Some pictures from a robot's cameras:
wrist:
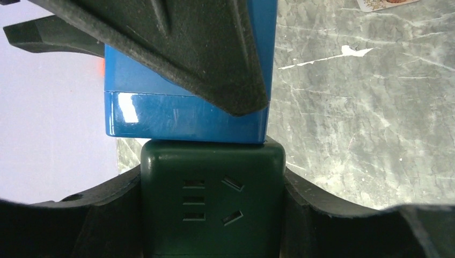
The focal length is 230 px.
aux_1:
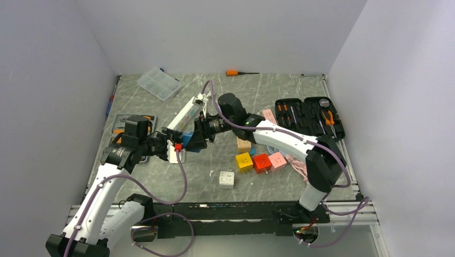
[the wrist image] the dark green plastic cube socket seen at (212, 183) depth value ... 8.9 cm.
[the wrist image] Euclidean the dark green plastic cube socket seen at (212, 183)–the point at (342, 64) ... 26.0 cm.
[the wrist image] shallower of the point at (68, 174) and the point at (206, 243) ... The point at (206, 243).
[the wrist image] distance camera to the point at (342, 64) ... 28.0 cm.
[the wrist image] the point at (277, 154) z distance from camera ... 9.1 cm.
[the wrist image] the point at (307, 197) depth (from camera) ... 8.0 cm.
